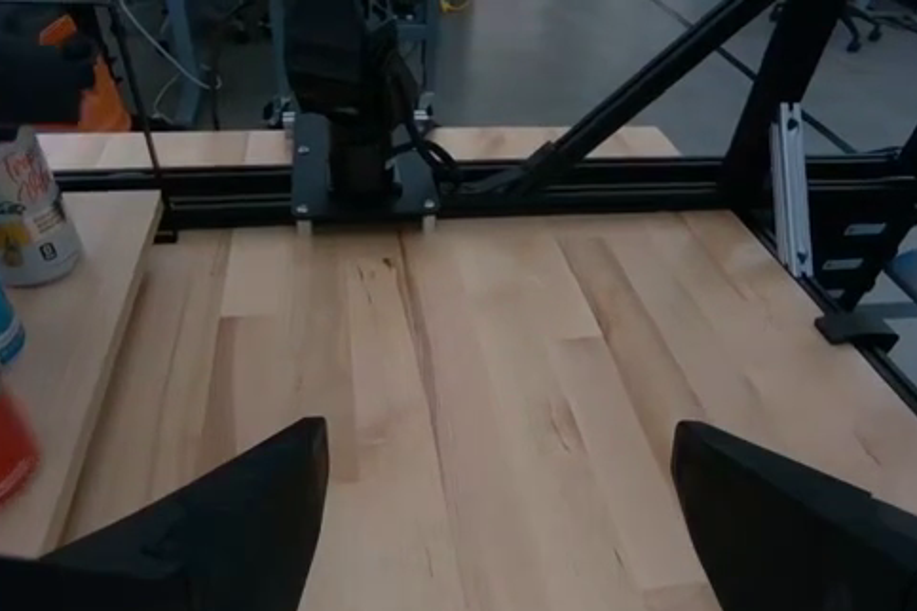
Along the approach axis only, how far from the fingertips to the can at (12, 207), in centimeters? ~26.3 centimeters
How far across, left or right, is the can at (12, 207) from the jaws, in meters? 0.273 meters left
